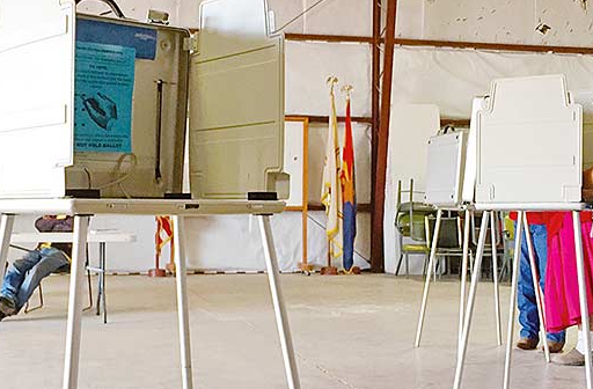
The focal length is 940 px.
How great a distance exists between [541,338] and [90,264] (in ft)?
19.9

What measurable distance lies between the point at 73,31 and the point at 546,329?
3550 millimetres

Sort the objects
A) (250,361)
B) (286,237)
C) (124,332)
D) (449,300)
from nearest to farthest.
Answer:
(250,361)
(124,332)
(449,300)
(286,237)

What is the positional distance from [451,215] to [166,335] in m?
5.51

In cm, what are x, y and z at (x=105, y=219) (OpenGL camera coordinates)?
(-210, -27, -1033)

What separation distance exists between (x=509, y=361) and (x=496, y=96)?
1.18 m

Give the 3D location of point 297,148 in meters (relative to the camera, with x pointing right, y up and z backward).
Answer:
(0.01, 0.54, -10.96)

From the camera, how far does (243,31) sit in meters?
2.34

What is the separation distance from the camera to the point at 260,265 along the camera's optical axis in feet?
36.0

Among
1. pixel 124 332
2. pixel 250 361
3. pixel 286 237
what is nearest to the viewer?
pixel 250 361

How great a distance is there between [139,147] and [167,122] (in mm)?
111

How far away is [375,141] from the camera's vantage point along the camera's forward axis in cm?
1127

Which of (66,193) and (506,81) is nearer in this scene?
(66,193)

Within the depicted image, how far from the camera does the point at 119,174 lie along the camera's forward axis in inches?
87.1

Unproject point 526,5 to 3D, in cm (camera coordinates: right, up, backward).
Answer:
(289, 238, -1172)

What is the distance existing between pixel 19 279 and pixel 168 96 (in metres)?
4.79

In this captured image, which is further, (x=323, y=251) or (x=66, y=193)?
(x=323, y=251)

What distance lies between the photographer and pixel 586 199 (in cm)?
316

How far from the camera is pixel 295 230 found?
11065 mm

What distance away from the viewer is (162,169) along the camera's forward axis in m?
2.35

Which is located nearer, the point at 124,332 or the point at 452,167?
the point at 452,167

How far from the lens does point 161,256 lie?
1072 cm

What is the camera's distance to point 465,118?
11532mm
